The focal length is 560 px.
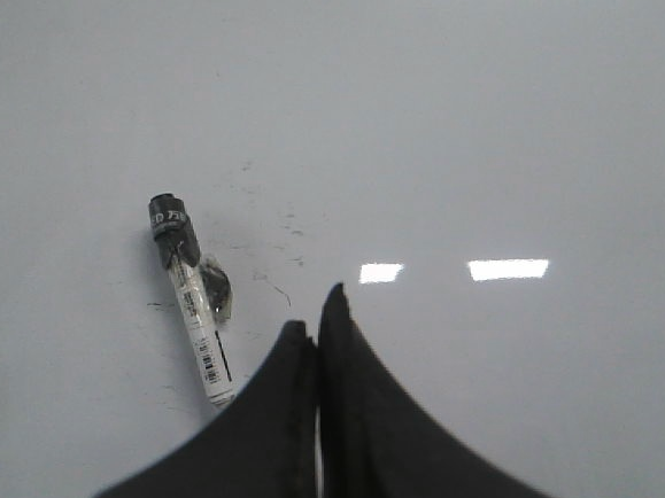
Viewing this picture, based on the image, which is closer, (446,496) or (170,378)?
(446,496)

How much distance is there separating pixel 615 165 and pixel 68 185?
0.33 meters

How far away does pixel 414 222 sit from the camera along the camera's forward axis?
1.092ft

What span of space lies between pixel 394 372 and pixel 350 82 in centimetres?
17.5

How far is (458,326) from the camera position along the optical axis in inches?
12.81

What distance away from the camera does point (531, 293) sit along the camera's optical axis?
329 millimetres

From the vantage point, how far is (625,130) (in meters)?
0.34

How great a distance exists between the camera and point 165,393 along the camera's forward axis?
0.32 meters

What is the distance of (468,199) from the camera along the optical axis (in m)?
0.34

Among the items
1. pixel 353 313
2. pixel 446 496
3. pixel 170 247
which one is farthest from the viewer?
pixel 353 313

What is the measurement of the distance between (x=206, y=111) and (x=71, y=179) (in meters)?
0.09

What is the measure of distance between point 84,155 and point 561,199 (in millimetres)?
285

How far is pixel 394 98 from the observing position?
342 millimetres

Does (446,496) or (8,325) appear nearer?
(446,496)

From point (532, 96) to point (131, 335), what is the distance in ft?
0.90

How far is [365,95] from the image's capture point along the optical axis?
0.34 meters

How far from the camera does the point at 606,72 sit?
13.60 inches

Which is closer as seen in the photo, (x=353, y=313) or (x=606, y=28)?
(x=353, y=313)

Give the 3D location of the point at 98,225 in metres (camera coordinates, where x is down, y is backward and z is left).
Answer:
(-0.014, -0.329, 0.137)

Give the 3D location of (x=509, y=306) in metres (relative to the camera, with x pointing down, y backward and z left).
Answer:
(0.033, -0.328, -0.102)

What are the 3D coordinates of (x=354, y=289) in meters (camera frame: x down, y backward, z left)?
(0.024, -0.327, -0.013)

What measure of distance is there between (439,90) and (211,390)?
22.0 centimetres

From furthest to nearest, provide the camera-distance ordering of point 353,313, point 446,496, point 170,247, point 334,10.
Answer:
point 334,10, point 353,313, point 170,247, point 446,496
